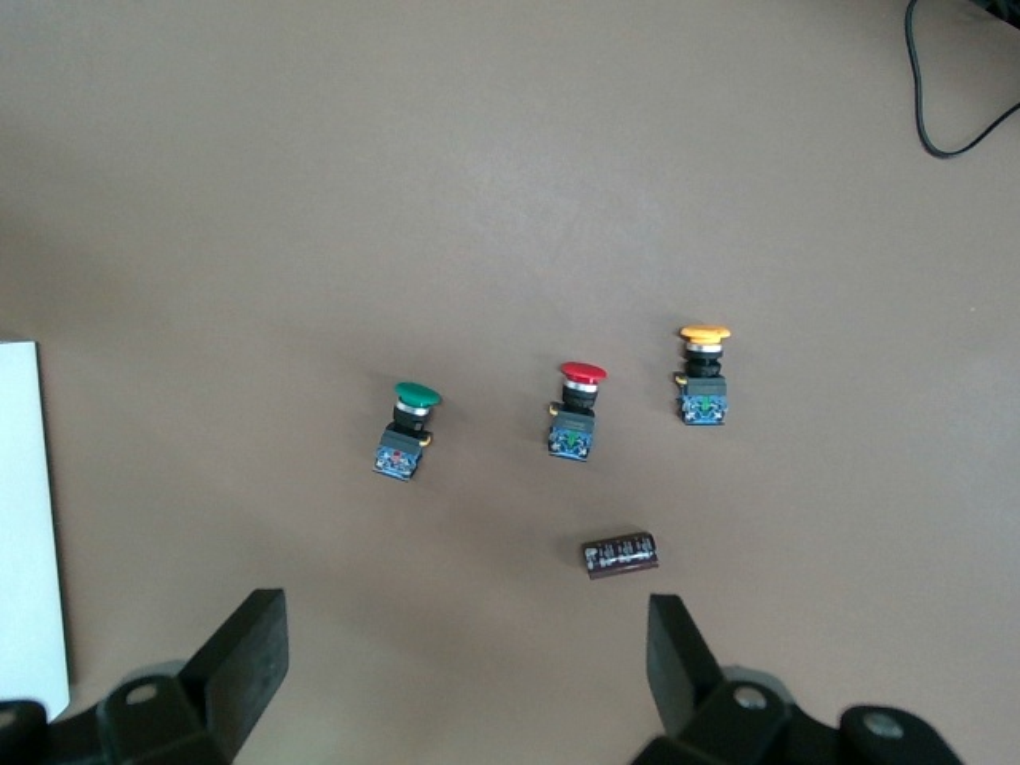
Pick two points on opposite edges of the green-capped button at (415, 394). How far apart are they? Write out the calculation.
Real size: about 3.8 cm
Opposite edges: (395, 388), (437, 402)
Size in pixels = sqrt((437 - 395)^2 + (402 - 388)^2) = 44 px
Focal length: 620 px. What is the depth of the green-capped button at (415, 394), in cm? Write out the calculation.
Depth = focal length * real size / size in pixels = 620 * 3.8 / 44 = 53.5 cm
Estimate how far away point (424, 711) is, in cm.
58.4
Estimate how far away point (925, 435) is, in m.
0.530
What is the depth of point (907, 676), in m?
0.564
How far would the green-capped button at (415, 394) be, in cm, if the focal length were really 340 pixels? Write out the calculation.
Depth = focal length * real size / size in pixels = 340 * 3.8 / 44 = 29.4 cm
